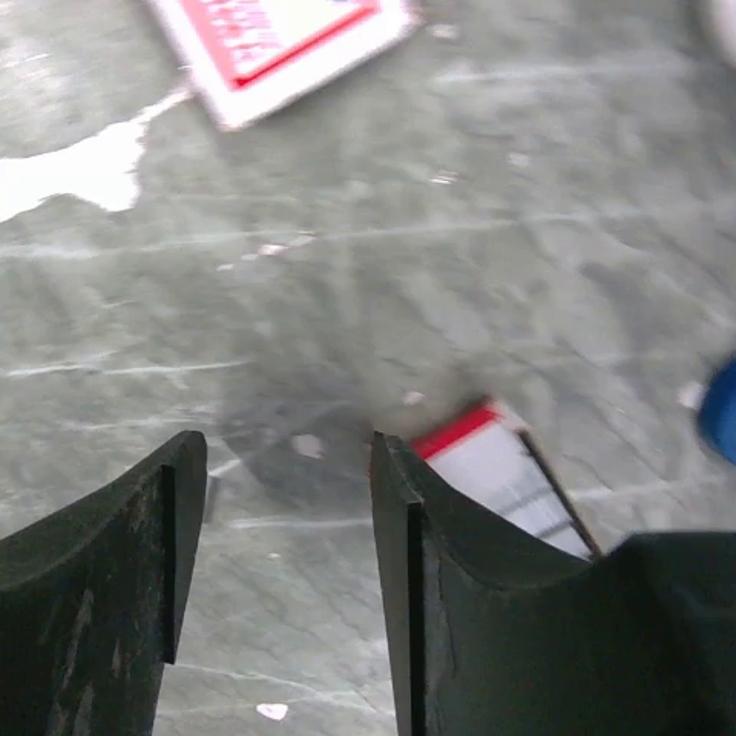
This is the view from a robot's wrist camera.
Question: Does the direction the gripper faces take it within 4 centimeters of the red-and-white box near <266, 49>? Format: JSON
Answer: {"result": false}

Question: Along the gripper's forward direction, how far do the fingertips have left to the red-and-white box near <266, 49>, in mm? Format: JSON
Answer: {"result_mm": 28}

